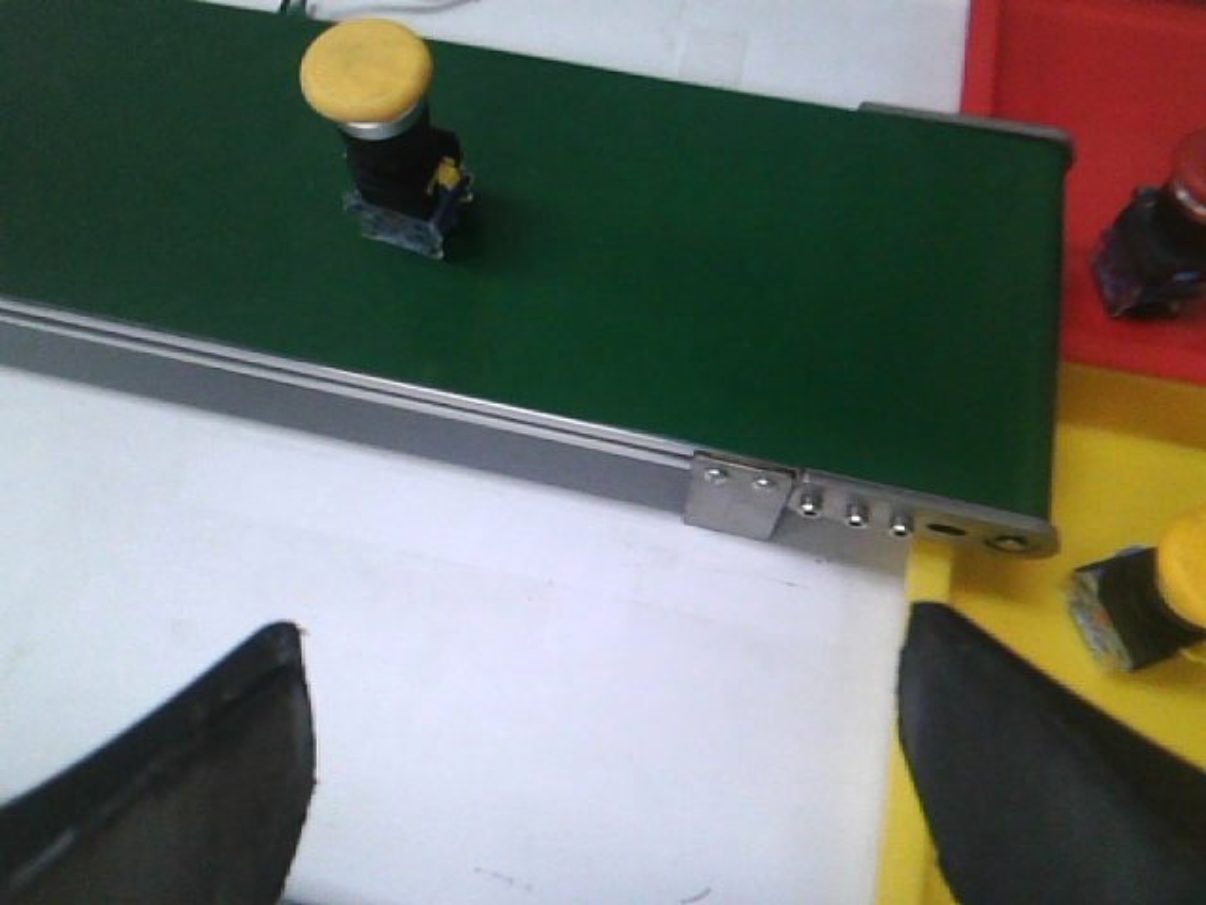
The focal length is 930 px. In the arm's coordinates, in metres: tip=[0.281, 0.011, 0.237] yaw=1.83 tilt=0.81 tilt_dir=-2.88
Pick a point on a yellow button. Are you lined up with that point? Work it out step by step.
Yellow button: pixel (1154, 600)
Going straight down, the gripper lands at: (630, 811)
Offset right in the image ≈ 0.162 m
Offset up in the image ≈ 0.053 m
Image right, in the arm's axes = (cos(yaw), sin(yaw)) = (cos(1.83), sin(1.83)) = (-0.256, 0.967)
Image up, in the arm's axes = (-sin(yaw), cos(yaw)) = (-0.967, -0.256)
Move = offset right * image right + offset up * image up = 0.162 * (-0.256, 0.967) + 0.053 * (-0.967, -0.256) = (-0.093, 0.143) m
Target = tip + move = (0.281, 0.011) + (-0.093, 0.143) = (0.188, 0.154) m
Length of the move = sqrt((-0.093)^2 + 0.143^2) = 0.171 m
Lined up (within 0.02 m)? 0.171 >= 0.02, so no
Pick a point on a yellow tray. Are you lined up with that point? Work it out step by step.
Yellow tray: pixel (1027, 630)
Going straight down, the gripper lands at: (630, 811)
Offset right in the image ≈ 0.144 m
Offset up in the image ≈ 0.057 m
Image right, in the arm's axes = (cos(yaw), sin(yaw)) = (cos(1.83), sin(1.83)) = (-0.256, 0.967)
Image up, in the arm's axes = (-sin(yaw), cos(yaw)) = (-0.967, -0.256)
Move = offset right * image right + offset up * image up = 0.144 * (-0.256, 0.967) + 0.057 * (-0.967, -0.256) = (-0.092, 0.125) m
Target = tip + move = (0.281, 0.011) + (-0.092, 0.125) = (0.189, 0.136) m
Length of the move = sqrt((-0.092)^2 + 0.125^2) = 0.155 m
Lined up (within 0.02 m)? 0.155 >= 0.02, so no
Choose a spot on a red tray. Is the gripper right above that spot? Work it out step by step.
Red tray: pixel (1114, 112)
Going straight down, the gripper lands at: (630, 811)
Offset right in the image ≈ 0.230 m
Offset up in the image ≈ 0.291 m
Image right, in the arm's axes = (cos(yaw), sin(yaw)) = (cos(1.83), sin(1.83)) = (-0.256, 0.967)
Image up, in the arm's axes = (-sin(yaw), cos(yaw)) = (-0.967, -0.256)
Move = offset right * image right + offset up * image up = 0.230 * (-0.256, 0.967) + 0.291 * (-0.967, -0.256) = (-0.340, 0.148) m
Target = tip + move = (0.281, 0.011) + (-0.340, 0.148) = (-0.059, 0.159) m
Length of the move = sqrt((-0.340)^2 + 0.148^2) = 0.371 m
Lined up (within 0.02 m)? 0.371 >= 0.02, so no
